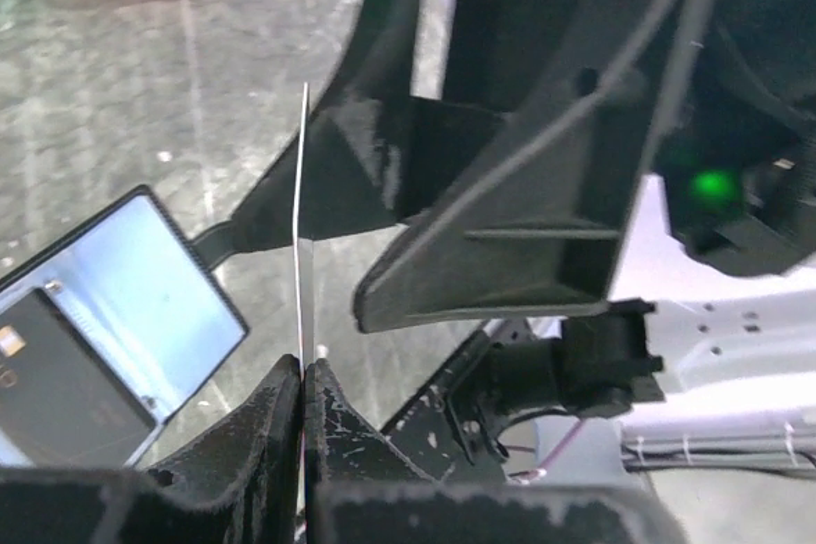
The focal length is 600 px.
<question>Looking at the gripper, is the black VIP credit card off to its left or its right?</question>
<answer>left</answer>
